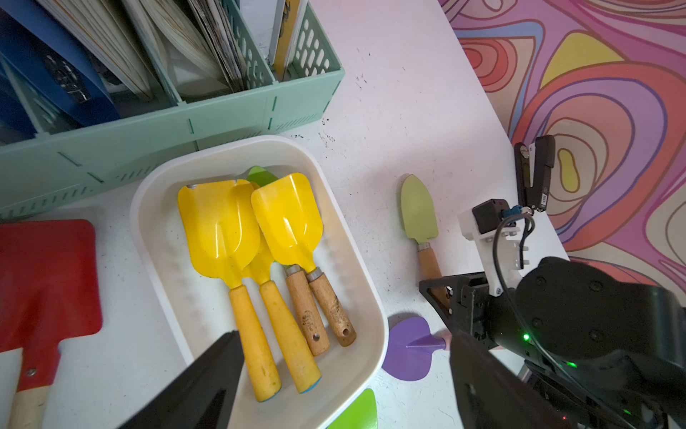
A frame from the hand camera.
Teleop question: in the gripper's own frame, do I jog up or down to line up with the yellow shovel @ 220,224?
Down
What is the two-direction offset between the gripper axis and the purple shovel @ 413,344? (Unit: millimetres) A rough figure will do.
Right by 93 mm, down by 209 mm
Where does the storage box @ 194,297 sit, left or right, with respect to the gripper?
Left
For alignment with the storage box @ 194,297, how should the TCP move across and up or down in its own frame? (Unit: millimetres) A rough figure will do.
Left by 148 mm, down by 89 mm
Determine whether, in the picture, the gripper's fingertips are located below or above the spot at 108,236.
Below
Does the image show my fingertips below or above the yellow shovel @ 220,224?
Below
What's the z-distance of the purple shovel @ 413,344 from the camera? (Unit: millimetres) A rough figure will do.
Approx. 324 mm
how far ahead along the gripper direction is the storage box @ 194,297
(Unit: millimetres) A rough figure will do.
Approx. 113 mm
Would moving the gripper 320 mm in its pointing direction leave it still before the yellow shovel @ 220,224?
No
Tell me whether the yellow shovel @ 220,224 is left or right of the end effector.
Left
